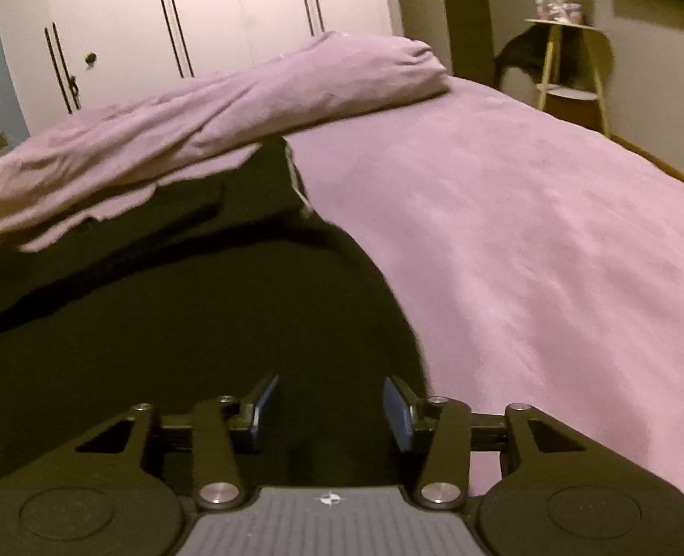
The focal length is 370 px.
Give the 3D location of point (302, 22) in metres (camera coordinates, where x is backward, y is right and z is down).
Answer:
(-1.778, -0.209, -1.461)

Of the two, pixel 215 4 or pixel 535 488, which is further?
pixel 215 4

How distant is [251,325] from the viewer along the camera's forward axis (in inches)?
9.32

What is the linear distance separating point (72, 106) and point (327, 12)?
1656 millimetres

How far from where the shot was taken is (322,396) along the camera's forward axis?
18.4 centimetres

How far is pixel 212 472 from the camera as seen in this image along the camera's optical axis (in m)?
0.060

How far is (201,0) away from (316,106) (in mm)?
1735

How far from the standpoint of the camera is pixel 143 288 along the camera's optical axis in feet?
1.000

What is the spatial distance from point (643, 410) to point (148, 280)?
38.2 centimetres

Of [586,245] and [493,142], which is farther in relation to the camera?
[493,142]

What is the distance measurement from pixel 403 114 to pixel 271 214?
409 millimetres

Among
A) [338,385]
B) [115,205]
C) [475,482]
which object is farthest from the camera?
[115,205]

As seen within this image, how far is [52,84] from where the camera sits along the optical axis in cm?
161.3

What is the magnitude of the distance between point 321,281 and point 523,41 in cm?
242.0

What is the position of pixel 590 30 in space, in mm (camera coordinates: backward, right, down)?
(-1347, 1339, -1343)

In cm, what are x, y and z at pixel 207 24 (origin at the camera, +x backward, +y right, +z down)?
(-168.9, -74.4, -145.5)

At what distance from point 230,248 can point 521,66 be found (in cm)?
233.7

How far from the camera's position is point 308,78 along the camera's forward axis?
2.146ft

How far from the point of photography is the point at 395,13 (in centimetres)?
180.7

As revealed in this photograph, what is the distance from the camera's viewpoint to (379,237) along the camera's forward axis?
0.310 metres

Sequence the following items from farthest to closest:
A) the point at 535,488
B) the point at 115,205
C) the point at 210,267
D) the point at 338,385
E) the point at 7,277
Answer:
1. the point at 115,205
2. the point at 7,277
3. the point at 210,267
4. the point at 338,385
5. the point at 535,488

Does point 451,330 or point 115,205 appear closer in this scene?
point 451,330

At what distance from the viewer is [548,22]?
1376 millimetres
